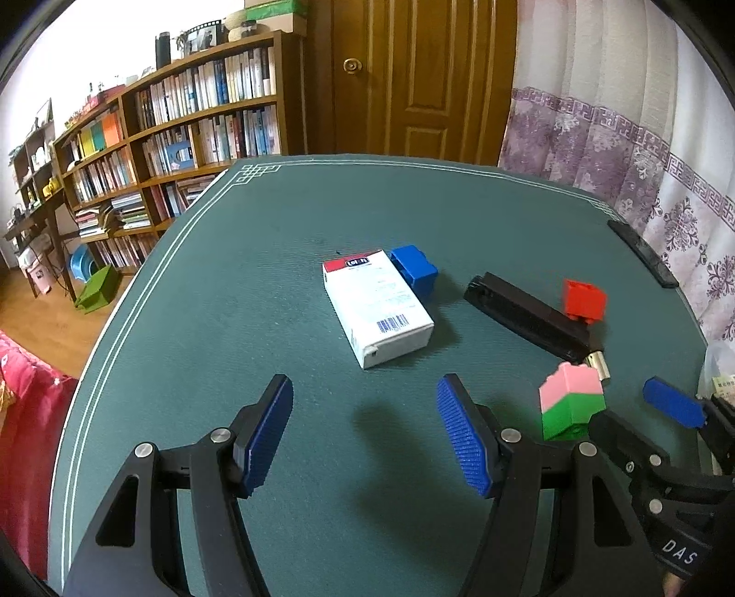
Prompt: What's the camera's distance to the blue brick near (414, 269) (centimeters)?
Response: 18.5 cm

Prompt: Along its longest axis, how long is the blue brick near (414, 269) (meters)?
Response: 0.038 m

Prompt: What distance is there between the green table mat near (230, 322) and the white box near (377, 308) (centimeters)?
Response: 11.2 cm

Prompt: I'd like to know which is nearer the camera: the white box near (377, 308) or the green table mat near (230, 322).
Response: The white box

